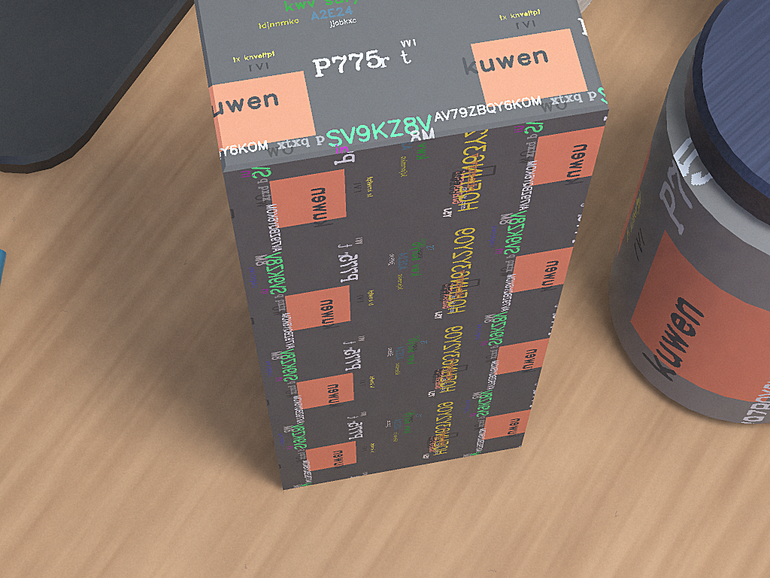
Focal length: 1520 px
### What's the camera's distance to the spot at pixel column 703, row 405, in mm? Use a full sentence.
From where the picture was taken, the spot at pixel column 703, row 405 is about 470 millimetres away.

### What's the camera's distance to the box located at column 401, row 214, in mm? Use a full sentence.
From where the picture was taken, the box located at column 401, row 214 is about 318 millimetres away.

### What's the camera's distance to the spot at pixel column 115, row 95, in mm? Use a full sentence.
From where the picture was taken, the spot at pixel column 115, row 95 is about 522 millimetres away.

